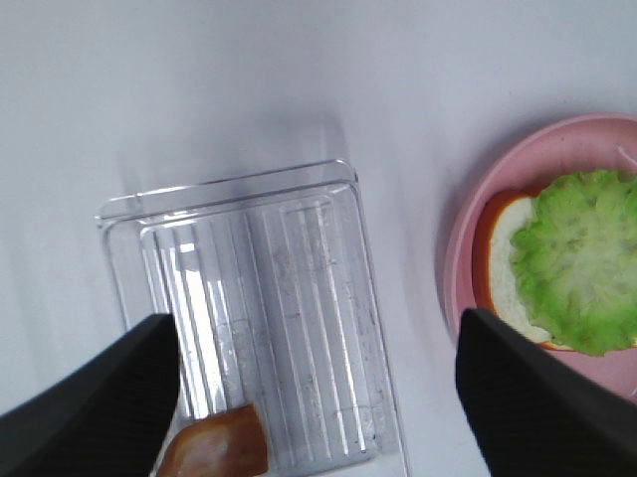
Tell me the distance between the camera and the surface at column 222, row 75.
Answer: Approximately 29.4 cm.
Tell me the distance between the camera and the surface at column 328, row 300.
Answer: Approximately 30.9 cm.
Tell me the distance between the camera and the surface at column 391, row 247.
Answer: Approximately 31.5 cm.
